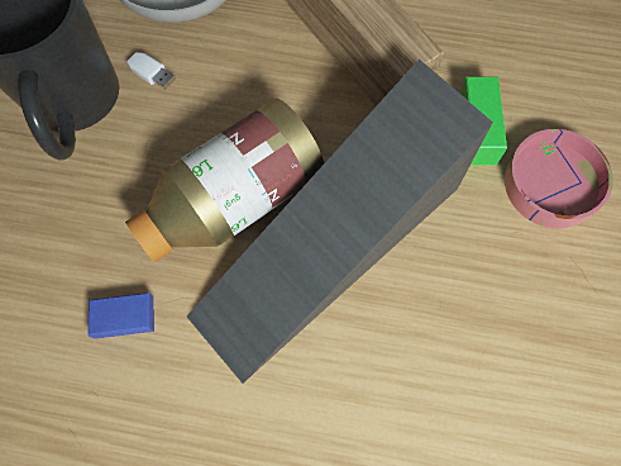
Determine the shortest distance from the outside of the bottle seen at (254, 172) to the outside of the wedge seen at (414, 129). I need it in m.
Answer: 0.006
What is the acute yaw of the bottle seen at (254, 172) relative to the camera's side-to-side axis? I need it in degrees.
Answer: 37
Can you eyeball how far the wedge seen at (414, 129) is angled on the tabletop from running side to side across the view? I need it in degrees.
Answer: 42
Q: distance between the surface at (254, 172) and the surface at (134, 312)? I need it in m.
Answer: 0.112
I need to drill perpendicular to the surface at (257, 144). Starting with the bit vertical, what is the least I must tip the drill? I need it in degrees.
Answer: 6
